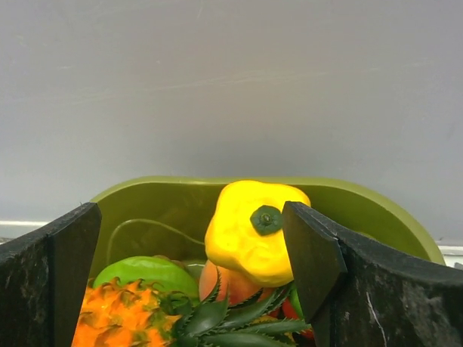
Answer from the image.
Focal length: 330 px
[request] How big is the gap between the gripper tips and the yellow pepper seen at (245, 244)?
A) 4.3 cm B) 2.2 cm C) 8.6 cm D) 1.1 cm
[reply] C
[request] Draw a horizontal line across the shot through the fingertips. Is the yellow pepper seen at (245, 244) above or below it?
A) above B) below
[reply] B
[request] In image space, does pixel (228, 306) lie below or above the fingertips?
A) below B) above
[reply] A
